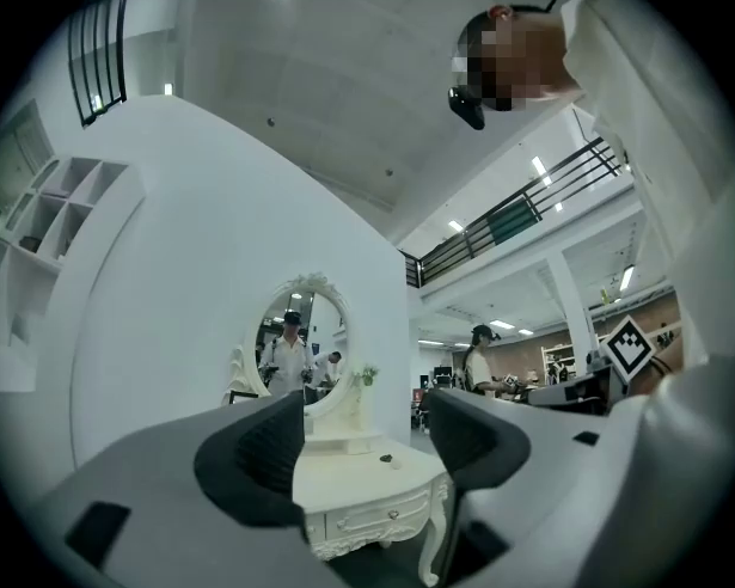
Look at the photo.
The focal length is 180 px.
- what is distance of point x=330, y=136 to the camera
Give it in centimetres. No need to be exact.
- Approx. 348 centimetres
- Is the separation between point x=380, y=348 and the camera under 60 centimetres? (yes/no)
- No
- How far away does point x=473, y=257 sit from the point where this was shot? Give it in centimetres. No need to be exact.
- Approx. 309 centimetres
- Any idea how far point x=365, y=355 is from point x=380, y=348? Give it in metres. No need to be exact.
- Approx. 0.12 metres
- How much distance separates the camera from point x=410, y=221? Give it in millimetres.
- Approx. 4834 millimetres
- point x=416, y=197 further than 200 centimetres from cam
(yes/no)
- Yes
